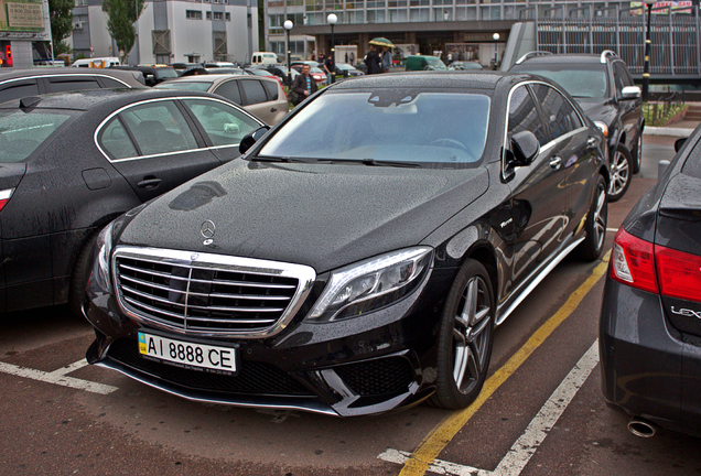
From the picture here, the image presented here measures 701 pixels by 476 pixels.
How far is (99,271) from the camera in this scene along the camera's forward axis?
3434mm

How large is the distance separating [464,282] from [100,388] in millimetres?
2074

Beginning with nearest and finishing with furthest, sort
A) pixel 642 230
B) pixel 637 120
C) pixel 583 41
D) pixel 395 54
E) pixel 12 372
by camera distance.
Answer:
pixel 642 230
pixel 12 372
pixel 637 120
pixel 583 41
pixel 395 54

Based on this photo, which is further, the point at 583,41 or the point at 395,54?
the point at 395,54

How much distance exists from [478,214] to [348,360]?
108 centimetres

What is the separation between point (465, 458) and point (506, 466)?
0.18m

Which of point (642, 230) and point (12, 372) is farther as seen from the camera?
point (12, 372)

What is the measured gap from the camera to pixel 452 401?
3.24 m

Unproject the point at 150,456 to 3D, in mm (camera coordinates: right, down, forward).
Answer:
(-884, 967, 3041)

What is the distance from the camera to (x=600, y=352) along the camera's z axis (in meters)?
2.73

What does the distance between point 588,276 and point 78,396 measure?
3970 millimetres

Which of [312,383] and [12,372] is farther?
[12,372]

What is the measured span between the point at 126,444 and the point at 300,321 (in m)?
1.06

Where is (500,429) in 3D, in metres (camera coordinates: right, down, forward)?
(0.70, 0.89, 3.21)

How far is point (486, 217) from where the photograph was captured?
11.5ft

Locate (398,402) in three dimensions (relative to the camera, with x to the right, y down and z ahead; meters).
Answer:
(0.20, 0.70, 2.92)

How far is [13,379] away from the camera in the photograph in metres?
3.91

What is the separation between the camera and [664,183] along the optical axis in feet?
9.20

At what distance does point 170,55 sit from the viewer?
76938 mm

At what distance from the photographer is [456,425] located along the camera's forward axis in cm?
325

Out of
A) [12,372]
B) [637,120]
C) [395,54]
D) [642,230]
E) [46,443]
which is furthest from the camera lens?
[395,54]

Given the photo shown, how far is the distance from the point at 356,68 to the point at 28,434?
48.9 meters

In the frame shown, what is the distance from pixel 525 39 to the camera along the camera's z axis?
26.7m
